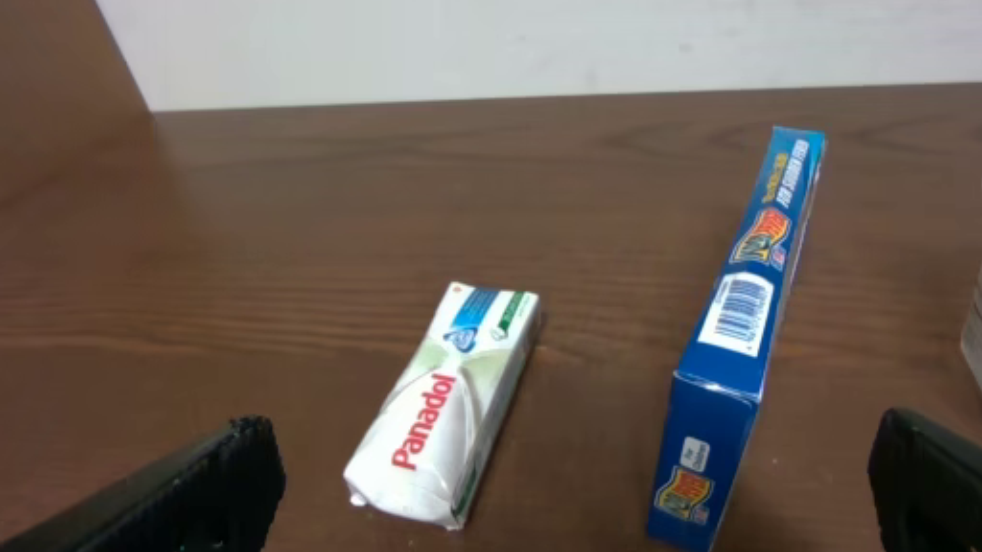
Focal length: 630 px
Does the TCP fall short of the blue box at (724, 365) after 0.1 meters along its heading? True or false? False.
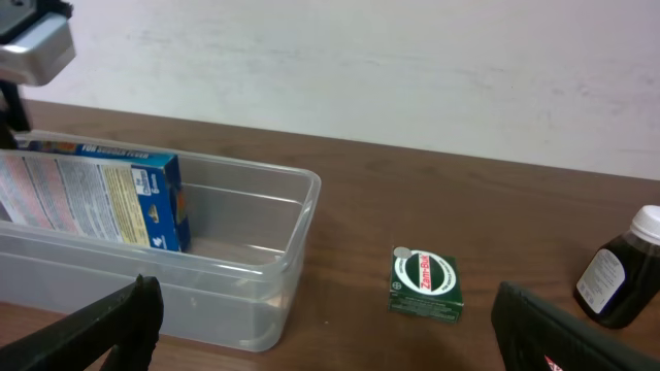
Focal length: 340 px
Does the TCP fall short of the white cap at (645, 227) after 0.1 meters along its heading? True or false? True.
